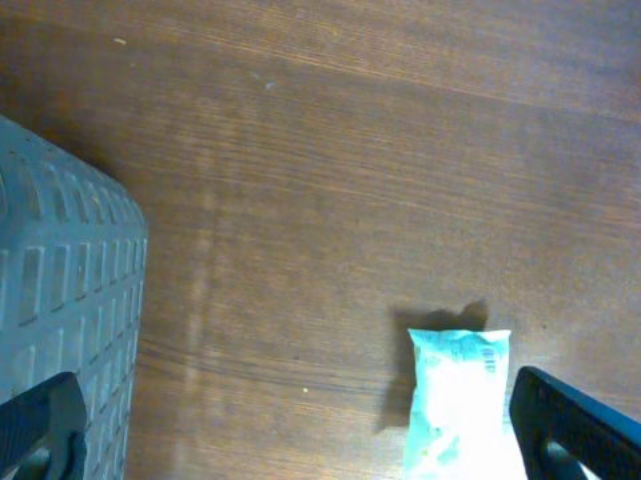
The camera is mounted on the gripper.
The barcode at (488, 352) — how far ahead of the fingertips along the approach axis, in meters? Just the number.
0.197
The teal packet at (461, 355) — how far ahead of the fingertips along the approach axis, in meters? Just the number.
0.193
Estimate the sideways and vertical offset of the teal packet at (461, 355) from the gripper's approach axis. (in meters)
right by 0.125 and down by 0.157
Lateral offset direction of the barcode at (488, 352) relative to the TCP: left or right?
right
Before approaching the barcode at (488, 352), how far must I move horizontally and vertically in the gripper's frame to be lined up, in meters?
right by 0.147 and down by 0.157
